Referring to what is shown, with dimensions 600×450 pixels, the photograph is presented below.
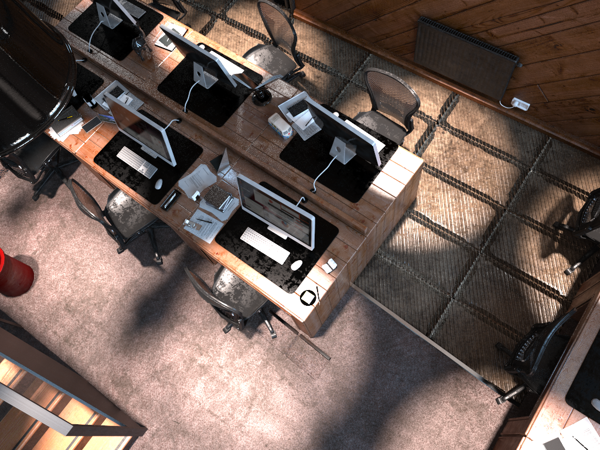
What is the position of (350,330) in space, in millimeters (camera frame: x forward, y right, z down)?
(4734, 462, 958)

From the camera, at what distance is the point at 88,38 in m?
5.46

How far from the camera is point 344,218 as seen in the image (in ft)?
14.0

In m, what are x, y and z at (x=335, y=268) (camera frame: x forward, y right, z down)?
(4.19, 0.29, 0.35)

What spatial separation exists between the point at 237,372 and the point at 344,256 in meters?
1.50

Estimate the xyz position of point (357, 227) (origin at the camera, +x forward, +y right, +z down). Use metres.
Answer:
(4.25, 0.47, 0.02)

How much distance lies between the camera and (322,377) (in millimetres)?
4604

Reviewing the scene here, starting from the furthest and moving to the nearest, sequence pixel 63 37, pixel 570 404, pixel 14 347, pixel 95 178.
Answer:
pixel 95 178 → pixel 14 347 → pixel 570 404 → pixel 63 37

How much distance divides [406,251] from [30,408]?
10.9 ft

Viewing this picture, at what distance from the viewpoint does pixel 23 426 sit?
13.4 feet

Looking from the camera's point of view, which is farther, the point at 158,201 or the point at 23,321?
the point at 23,321

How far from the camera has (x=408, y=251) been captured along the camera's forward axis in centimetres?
495

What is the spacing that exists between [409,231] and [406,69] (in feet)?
6.26

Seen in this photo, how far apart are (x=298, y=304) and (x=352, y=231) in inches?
29.6

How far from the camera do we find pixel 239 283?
4543mm

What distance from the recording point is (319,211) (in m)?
4.41

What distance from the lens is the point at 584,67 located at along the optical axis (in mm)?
4378

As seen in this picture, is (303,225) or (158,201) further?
(158,201)

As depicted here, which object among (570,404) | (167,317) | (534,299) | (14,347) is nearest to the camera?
(570,404)

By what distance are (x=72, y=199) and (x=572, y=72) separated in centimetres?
505

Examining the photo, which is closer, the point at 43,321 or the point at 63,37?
the point at 63,37

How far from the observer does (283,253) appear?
4277 millimetres

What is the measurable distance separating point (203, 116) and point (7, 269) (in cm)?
235
